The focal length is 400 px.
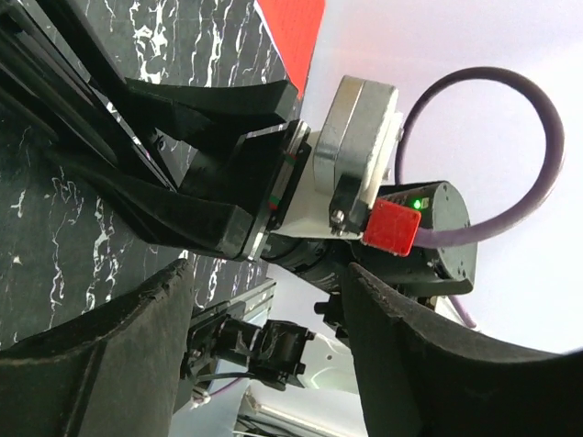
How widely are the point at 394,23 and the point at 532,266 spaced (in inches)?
21.44

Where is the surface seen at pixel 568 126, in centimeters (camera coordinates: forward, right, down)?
(74.2, 50.7, -16.9)

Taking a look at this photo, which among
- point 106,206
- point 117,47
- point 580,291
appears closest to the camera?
point 117,47

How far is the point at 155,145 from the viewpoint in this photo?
0.829ft

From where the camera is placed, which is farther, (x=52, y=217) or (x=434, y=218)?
(x=52, y=217)

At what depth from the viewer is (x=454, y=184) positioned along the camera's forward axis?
783mm

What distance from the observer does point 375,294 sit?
109 millimetres

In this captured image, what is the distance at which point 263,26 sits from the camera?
52.3 centimetres

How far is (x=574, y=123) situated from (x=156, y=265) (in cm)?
77.0

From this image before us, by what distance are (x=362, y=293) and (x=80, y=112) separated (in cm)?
14.6

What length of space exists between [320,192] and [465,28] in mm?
767

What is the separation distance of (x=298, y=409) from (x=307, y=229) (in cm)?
75.9

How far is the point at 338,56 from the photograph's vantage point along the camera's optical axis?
2.742ft

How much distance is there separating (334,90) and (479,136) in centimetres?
29.9

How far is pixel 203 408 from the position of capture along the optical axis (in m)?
0.610

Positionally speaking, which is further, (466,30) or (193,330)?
(466,30)

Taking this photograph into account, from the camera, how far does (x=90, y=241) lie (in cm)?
29.2

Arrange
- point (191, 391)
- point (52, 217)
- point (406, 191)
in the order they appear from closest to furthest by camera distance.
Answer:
point (406, 191) < point (52, 217) < point (191, 391)

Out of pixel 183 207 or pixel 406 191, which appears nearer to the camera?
pixel 183 207

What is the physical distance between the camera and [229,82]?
1.515 ft

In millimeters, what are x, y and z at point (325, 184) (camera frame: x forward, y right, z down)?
(174, 15, -15)

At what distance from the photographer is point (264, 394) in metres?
0.849

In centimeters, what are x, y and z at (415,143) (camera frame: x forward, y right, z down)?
(80.0, 24.6, -14.9)
